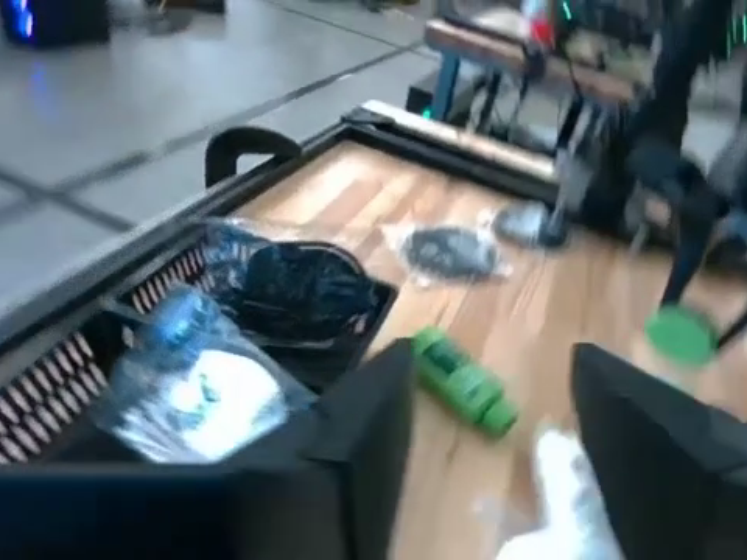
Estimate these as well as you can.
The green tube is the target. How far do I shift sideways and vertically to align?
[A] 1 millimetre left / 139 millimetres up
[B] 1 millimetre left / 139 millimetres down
[B] 1 millimetre left / 139 millimetres down
